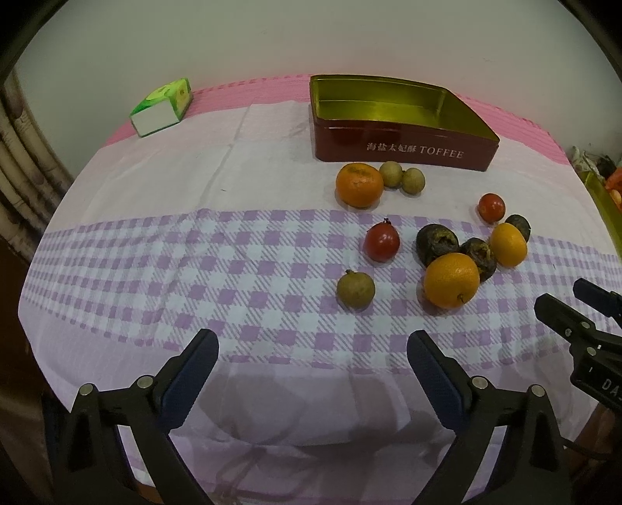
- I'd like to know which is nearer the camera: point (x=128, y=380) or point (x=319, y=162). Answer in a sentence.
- Of point (x=319, y=162) and point (x=128, y=380), the one nearer the lens is point (x=128, y=380).
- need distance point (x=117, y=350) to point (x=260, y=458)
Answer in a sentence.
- Between point (x=117, y=350) and point (x=260, y=458), the distance is 154 mm.
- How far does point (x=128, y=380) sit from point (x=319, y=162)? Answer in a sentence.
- As the crow flies, point (x=319, y=162) to point (x=128, y=380) is 282 mm.
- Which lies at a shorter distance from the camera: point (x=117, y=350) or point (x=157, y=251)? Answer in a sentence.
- Looking at point (x=117, y=350) and point (x=157, y=251), the camera sits closer to point (x=117, y=350).
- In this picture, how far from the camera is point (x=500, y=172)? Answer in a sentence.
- Along the camera's viewing axis, point (x=500, y=172) is 245 mm out.
